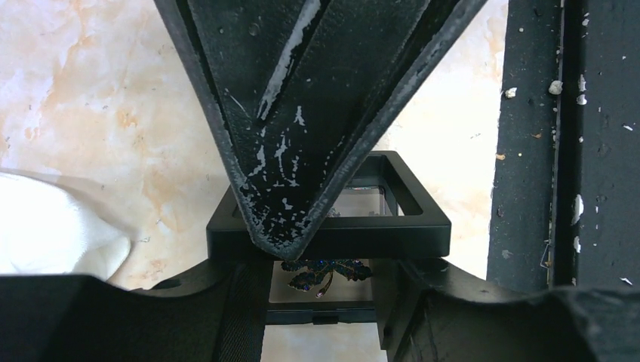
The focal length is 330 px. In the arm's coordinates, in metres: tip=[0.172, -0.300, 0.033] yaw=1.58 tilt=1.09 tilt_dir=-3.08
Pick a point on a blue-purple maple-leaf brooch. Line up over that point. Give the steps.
Blue-purple maple-leaf brooch: pixel (347, 267)
Going straight down, the gripper lands at: (325, 223)
Error right in the image ≈ 0.010 m
Error up in the image ≈ -0.019 m
Image right, in the arm's axes = (cos(yaw), sin(yaw)) = (cos(1.58), sin(1.58)) = (-0.009, 1.000)
Image up, in the arm's axes = (-sin(yaw), cos(yaw)) = (-1.000, -0.009)
Move = error right * image right + error up * image up = 0.010 * (-0.009, 1.000) + (-0.019) * (-1.000, -0.009) = (0.019, 0.010) m
New position = tip + move = (0.172, -0.300) + (0.019, 0.010) = (0.191, -0.290) m
Length of the move = sqrt(0.019^2 + 0.010^2) = 0.021 m
Lined up already (within 0.02 m)? 0.021 >= 0.02, so no
